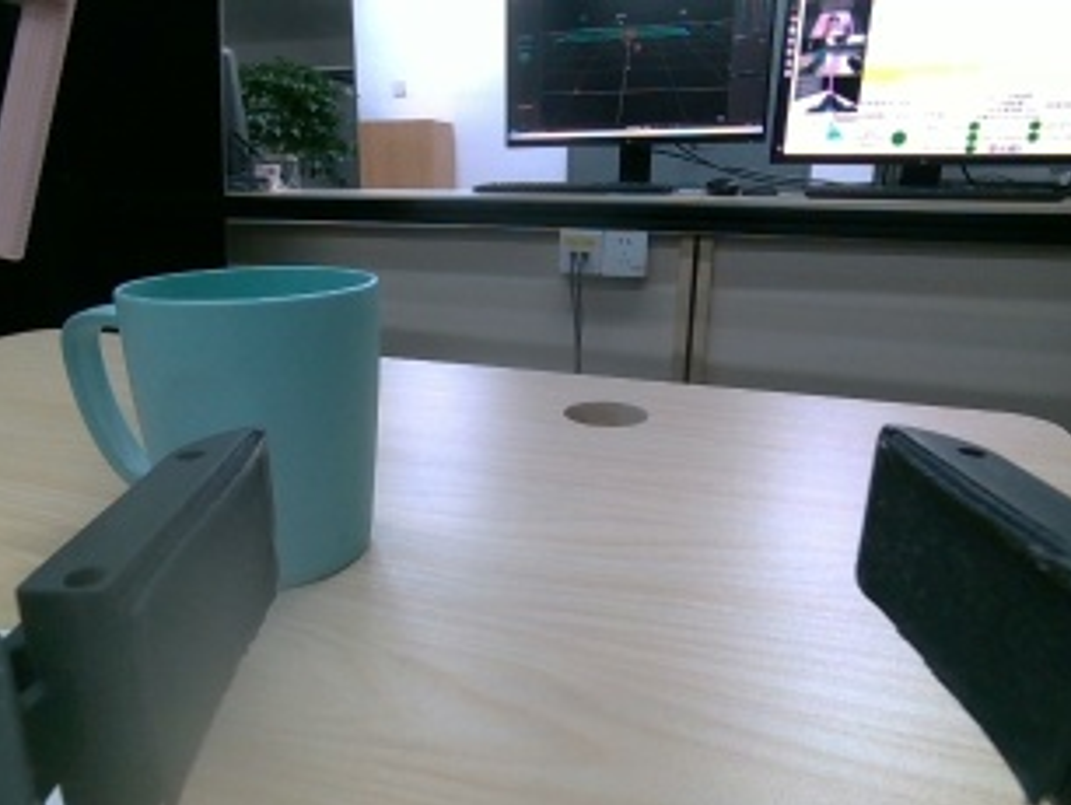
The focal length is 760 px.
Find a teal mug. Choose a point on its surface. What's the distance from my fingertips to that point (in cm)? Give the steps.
Where the fingertips would meet: at (562, 477), depth ≈ 11.2 cm
Teal mug: at (250, 341), depth ≈ 22.4 cm
Ahead = object depth - fingertip depth = 22.4 - 11.2 = 11.2 cm
Right of the fingertips ≈ -8.3 cm
Down from the fingertips ≈ -3.2 cm
Straight-line distance = √(ahead² + right² + down²) = √(11.2² + (-8.3)² + (-3.2)²) = 14.3 cm
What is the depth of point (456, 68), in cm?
369.2
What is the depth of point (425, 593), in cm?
25.9
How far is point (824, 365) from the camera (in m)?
1.416
